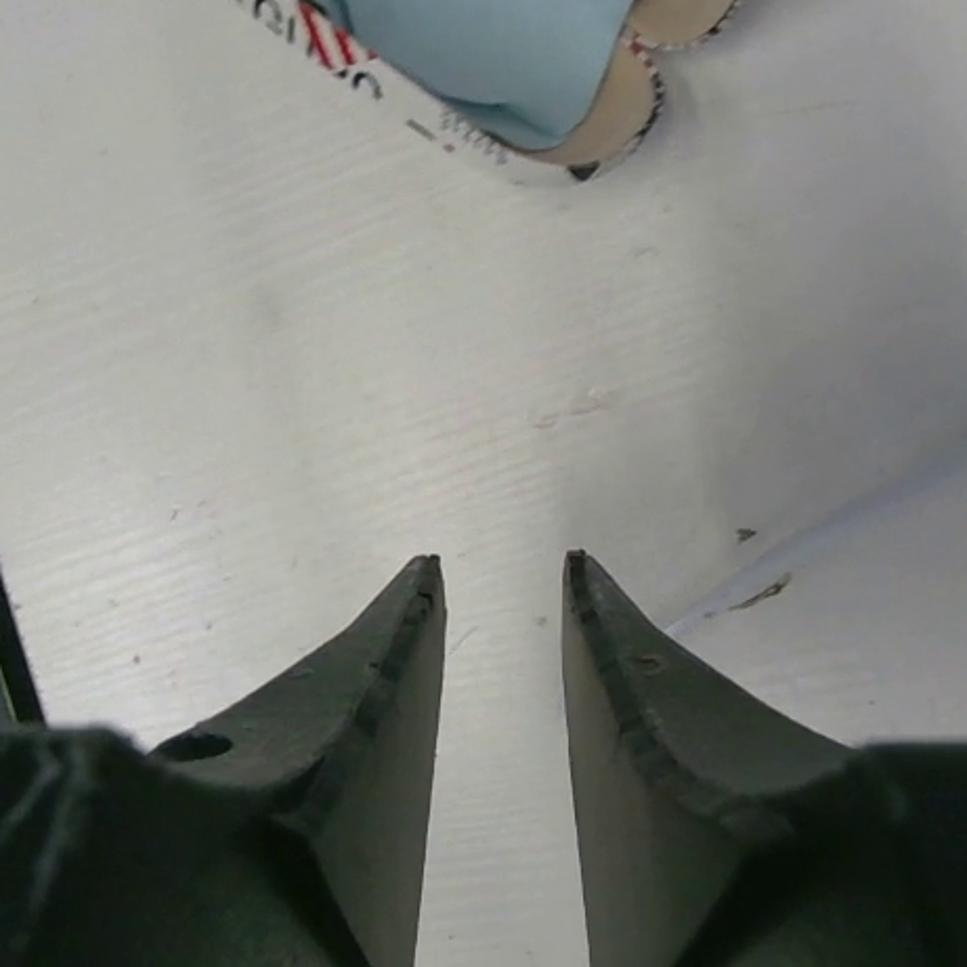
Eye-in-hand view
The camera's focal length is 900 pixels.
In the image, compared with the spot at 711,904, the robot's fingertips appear higher.
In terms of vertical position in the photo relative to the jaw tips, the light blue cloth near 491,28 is further up.
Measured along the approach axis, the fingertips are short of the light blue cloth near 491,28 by 14.2 centimetres.
